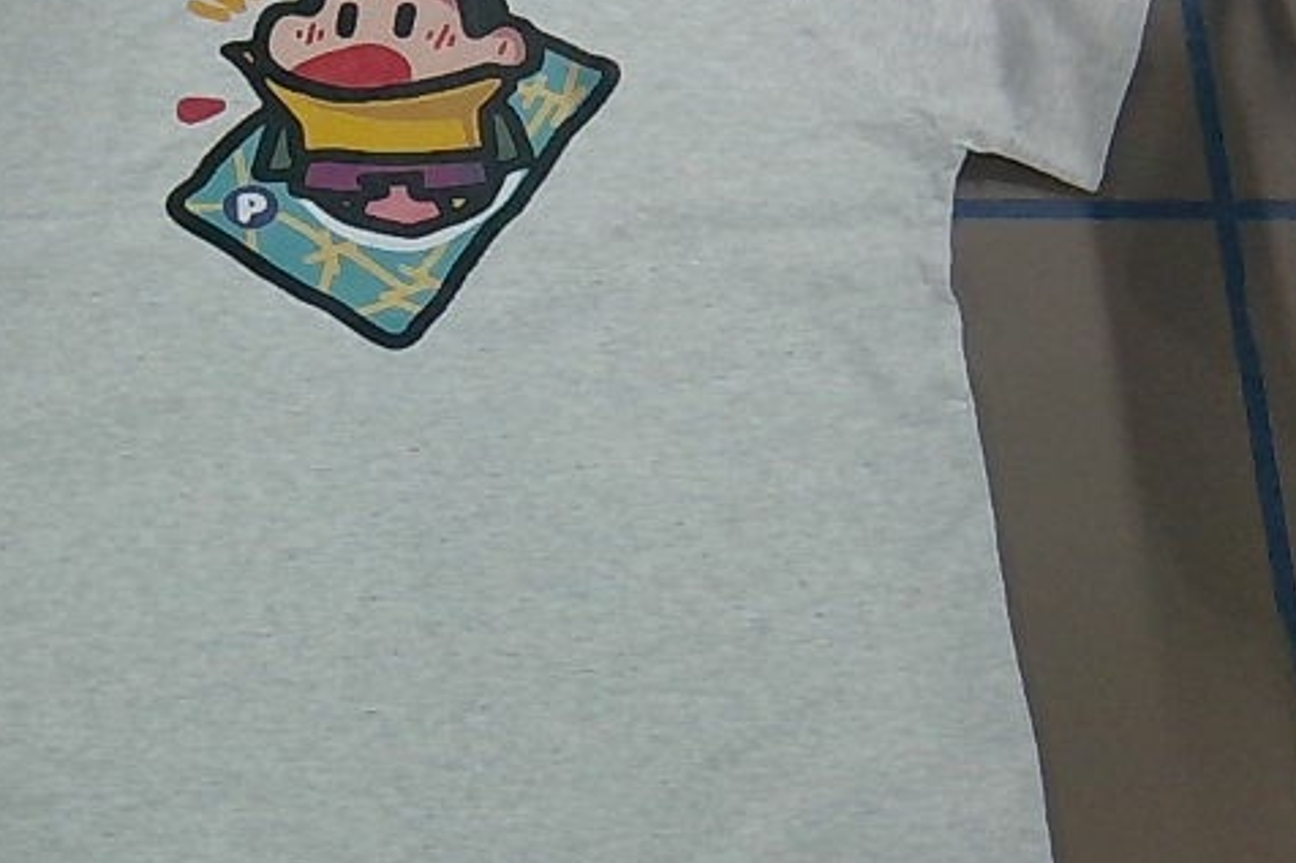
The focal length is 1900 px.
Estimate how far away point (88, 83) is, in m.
0.916
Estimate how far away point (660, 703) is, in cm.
81.6
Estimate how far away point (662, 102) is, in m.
0.917
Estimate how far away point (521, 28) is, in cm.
93.1
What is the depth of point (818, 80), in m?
0.924
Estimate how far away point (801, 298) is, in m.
0.882
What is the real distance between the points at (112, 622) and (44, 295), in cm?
16.2
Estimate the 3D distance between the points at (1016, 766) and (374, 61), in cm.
44.0
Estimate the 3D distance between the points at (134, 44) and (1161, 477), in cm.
52.1
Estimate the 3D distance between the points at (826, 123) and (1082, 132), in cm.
12.3
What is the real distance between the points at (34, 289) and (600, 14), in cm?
30.6
